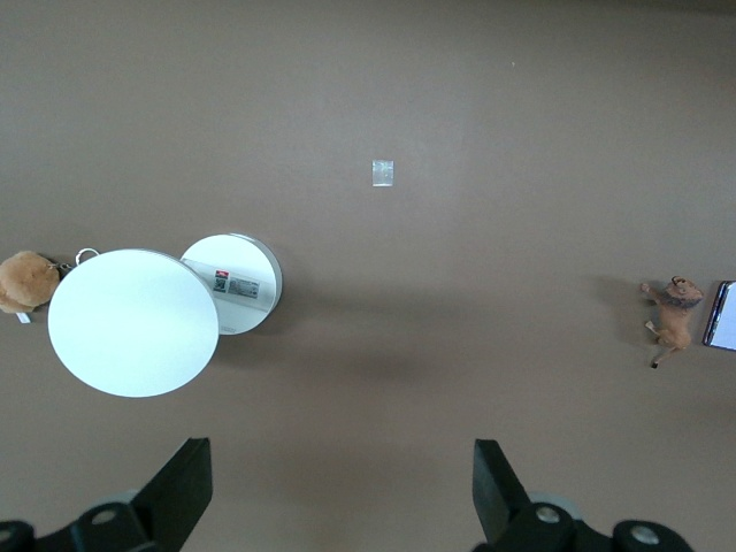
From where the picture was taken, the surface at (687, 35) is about 0.511 meters away.
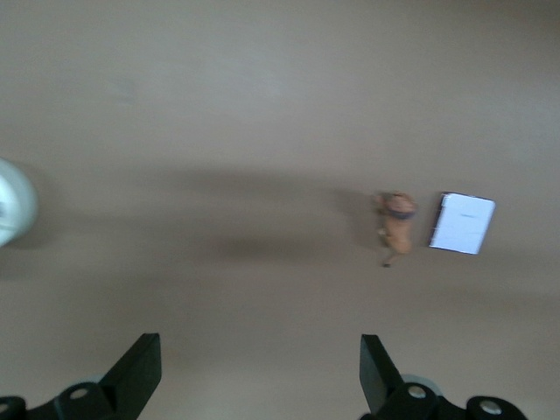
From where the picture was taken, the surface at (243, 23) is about 0.405 meters away.
